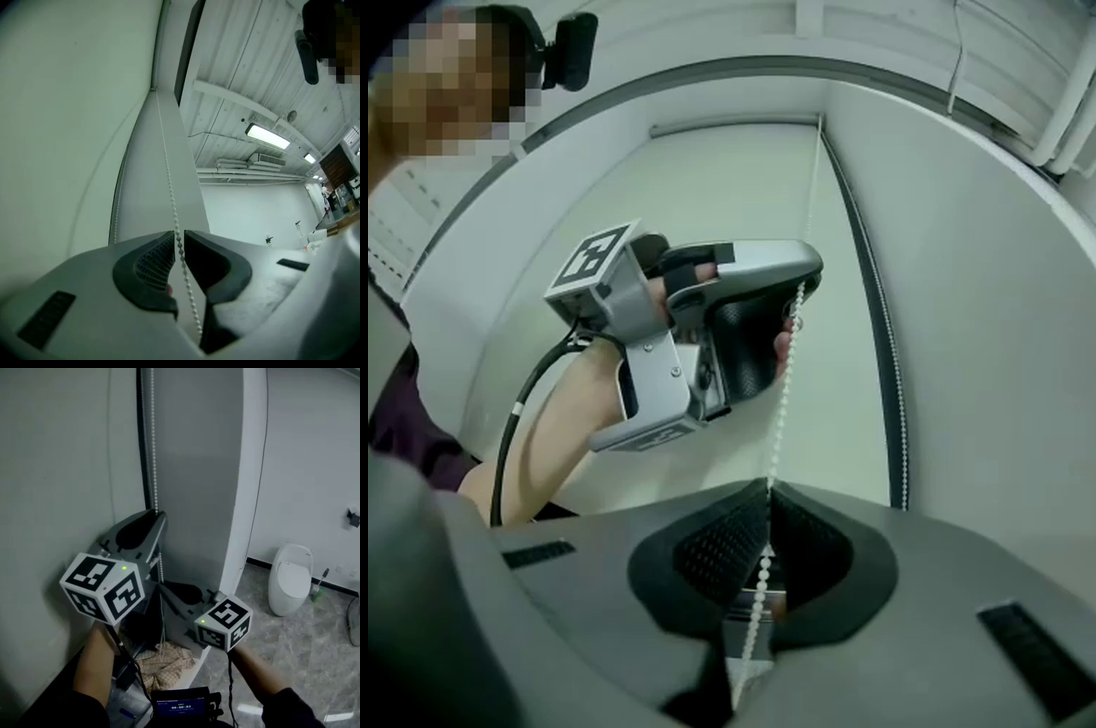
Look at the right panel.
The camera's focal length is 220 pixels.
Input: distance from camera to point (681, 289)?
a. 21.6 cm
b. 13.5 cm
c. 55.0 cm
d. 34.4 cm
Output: b
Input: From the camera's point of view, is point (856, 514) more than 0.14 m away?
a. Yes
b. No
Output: b
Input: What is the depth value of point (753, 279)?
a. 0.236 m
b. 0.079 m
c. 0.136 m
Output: c
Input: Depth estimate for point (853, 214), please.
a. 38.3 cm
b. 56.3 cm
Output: a
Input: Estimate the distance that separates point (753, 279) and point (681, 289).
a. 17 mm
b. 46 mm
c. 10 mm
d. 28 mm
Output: b
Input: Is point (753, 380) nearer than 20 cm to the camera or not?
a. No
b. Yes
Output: b
